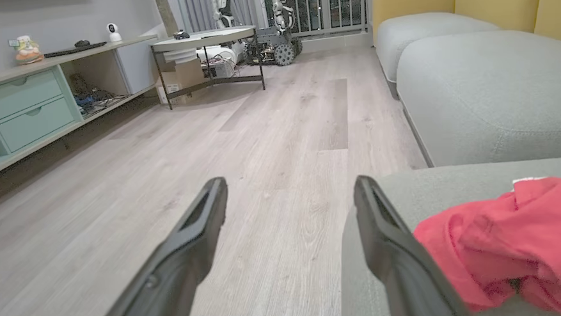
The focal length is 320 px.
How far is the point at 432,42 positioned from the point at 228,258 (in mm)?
1184

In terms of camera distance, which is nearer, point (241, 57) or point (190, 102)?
point (190, 102)

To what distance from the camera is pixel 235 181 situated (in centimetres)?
128.2

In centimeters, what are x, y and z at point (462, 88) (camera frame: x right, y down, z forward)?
(48.0, -18.2, 82.3)

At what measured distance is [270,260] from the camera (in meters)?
0.89

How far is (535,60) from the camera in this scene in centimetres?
88.8

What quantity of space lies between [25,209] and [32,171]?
488 millimetres

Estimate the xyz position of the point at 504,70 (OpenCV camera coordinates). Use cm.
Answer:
(61.9, -24.2, 85.0)

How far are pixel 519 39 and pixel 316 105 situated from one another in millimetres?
1043

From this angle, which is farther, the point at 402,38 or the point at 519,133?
the point at 402,38

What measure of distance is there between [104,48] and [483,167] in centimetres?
220.4

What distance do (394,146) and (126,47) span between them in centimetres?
184.4

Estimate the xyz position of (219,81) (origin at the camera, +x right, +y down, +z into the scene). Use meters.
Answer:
(-0.492, -0.615, 2.574)

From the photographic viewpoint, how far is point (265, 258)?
2.927ft

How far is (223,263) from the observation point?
2.939ft

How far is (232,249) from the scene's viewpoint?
94.8cm

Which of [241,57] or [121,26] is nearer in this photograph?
[121,26]

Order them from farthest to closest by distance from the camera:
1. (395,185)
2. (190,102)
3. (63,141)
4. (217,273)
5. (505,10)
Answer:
(190,102), (63,141), (505,10), (217,273), (395,185)

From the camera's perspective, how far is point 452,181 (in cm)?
46.9

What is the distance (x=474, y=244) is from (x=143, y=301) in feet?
0.87

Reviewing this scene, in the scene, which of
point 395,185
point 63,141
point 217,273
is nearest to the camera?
point 395,185

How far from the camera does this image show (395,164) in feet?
3.94

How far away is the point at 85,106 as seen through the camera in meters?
1.99
